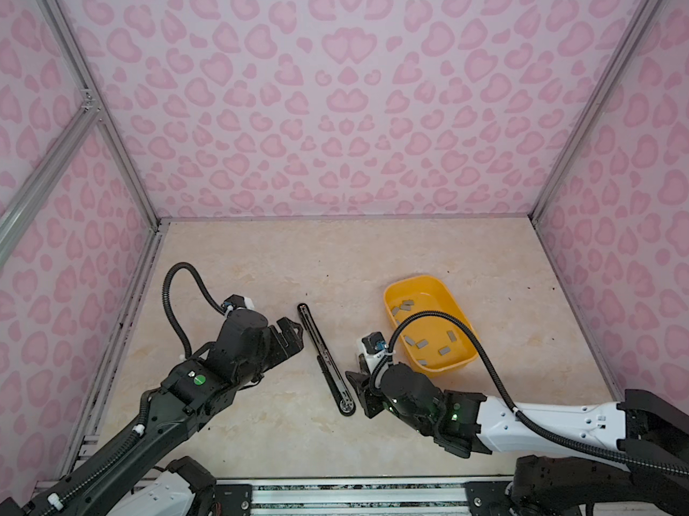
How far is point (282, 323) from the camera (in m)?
0.715
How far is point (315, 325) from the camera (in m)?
0.983
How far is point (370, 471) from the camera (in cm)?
79.2
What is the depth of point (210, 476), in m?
0.672
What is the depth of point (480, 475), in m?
0.783
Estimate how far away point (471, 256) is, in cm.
114.2
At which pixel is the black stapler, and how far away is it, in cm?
(344, 401), 85.3 cm
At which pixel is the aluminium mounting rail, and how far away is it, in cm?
(432, 515), 73.7 cm
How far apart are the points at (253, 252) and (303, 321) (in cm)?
28.7
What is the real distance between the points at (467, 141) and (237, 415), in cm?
89.2
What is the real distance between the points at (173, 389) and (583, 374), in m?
0.893
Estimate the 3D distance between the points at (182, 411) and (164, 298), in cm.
15.7
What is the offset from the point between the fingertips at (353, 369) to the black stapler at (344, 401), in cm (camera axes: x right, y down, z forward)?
-1.7, 8.1, 4.4
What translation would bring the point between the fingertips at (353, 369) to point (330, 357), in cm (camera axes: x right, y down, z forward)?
-4.6, 0.9, 12.0
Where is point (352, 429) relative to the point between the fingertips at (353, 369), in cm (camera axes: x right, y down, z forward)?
0.0, 13.7, 3.5
